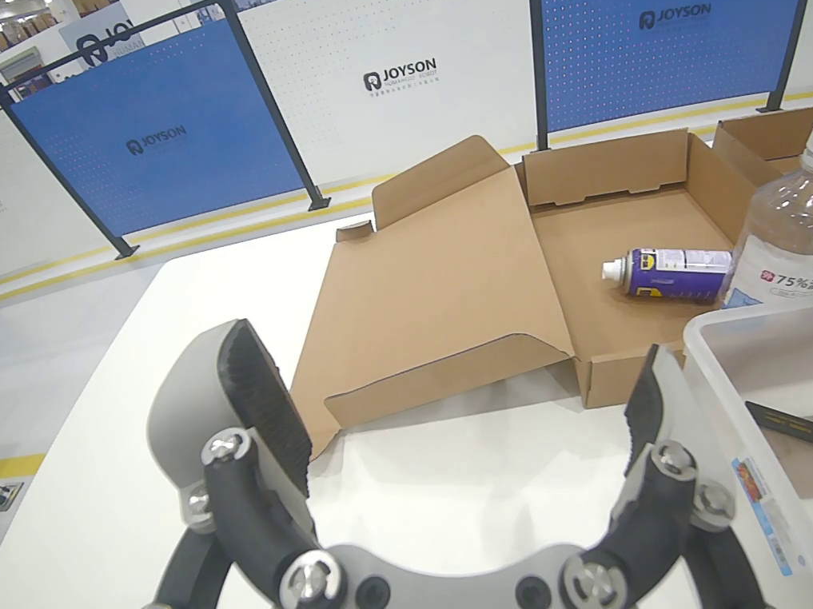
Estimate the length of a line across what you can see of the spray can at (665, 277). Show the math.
Physical size ≈ 4.5 cm
Opposite edges: (665, 298), (667, 249)
Size in the image = √((667 − 665)² + (298 − 249)²) = 49 px
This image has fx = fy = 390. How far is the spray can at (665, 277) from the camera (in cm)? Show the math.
Distance from the camera = focal length × physical size ÷ size in the image = 390 × 4.5 ÷ 49 = 35.8 cm
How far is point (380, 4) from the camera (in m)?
1.814
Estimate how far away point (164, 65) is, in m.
1.897
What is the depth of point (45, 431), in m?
1.535
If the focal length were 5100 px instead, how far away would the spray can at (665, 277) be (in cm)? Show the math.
Distance from the camera = focal length × physical size ÷ size in the image = 5100 × 4.5 ÷ 49 = 468.4 cm
